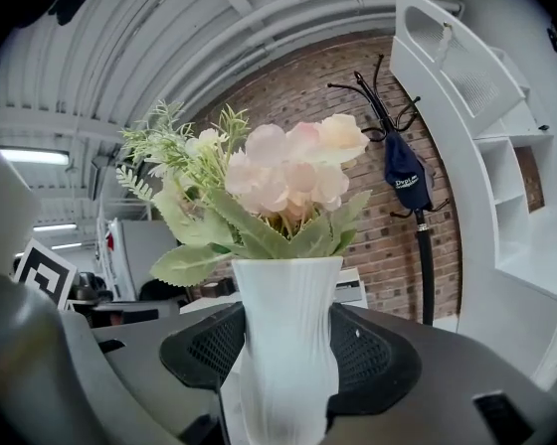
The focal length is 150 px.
- I'd like to know the distance between the point at <376, 114> and the point at <250, 345>. [inches] A rough figure will do.
- About 32 in
- Where along the depth axis is the point at <376, 114>, counting from the camera? [inches] A rough figure will do.
- About 20 in
- Now determine: the point at <395, 239> or the point at <250, 345>, which is farther from the camera?
- The point at <395, 239>
- If you stretched a string from the point at <249, 97> straight to the point at <361, 311>, how long would it be? [inches] A rough figure will do.
- About 58 in
- I want the one farther from the camera, the point at <160, 237> or the point at <249, 97>.
- The point at <160, 237>
- What's the depth of the point at <197, 253> in this frame? [inches] A rough figure will do.
- About 3 in
